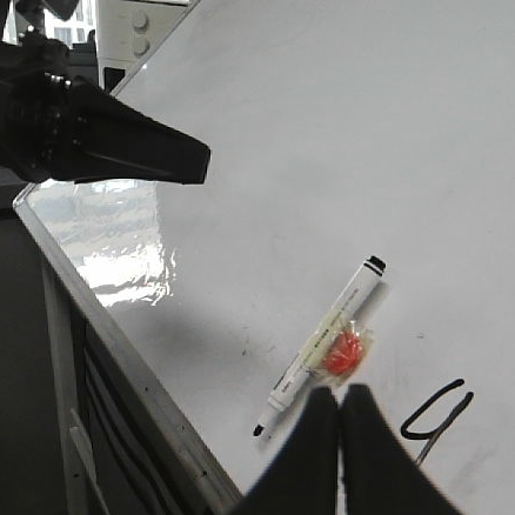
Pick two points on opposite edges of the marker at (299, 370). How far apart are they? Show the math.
Real size ~ 13.9 cm
Edge pixels: (254, 434), (379, 260)
Apparent size = sqrt((379 - 254)**2 + (434 - 260)**2) = 214 px
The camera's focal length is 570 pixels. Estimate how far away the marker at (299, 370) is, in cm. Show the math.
Distance = focal length * real size / apparent size = 570 * 13.9 / 214 = 37.0 cm
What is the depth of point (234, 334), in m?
0.45
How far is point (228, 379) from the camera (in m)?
0.42
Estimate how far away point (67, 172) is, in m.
0.30
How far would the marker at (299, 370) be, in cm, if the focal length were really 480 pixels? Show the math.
Distance = focal length * real size / apparent size = 480 * 13.9 / 214 = 31.2 cm
